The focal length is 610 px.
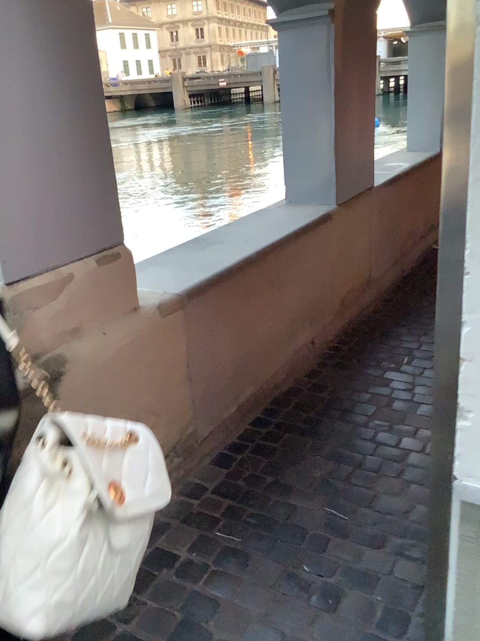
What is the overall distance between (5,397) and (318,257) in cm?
220

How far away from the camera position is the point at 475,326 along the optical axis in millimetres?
911

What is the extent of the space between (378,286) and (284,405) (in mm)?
1487

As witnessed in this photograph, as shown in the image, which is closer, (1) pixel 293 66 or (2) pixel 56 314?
(2) pixel 56 314

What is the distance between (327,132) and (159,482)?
2588 mm

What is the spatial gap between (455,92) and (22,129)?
1.11 meters

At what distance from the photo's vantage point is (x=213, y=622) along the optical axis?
5.38 ft

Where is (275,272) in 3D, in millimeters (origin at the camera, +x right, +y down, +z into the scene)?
(158, -213, 2650)

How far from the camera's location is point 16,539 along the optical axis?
72 centimetres

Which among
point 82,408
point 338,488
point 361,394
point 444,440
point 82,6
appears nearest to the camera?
point 444,440

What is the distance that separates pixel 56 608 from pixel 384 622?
1.17 metres

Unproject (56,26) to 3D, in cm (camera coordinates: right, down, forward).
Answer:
(-48, -77, 156)

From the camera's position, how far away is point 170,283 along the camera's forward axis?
220 cm

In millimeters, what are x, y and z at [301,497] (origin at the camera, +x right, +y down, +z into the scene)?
(210, 601, 2100)

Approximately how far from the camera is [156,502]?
0.85m

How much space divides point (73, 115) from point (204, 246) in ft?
3.46

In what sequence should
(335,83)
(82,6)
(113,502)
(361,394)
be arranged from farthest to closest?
(335,83), (361,394), (82,6), (113,502)

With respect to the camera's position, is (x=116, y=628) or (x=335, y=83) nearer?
(x=116, y=628)

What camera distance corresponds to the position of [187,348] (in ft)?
7.07

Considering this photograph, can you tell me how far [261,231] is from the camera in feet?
9.20

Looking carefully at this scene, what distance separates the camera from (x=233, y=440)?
246cm

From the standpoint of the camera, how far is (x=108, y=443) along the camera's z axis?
820mm

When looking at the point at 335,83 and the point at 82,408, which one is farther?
the point at 335,83
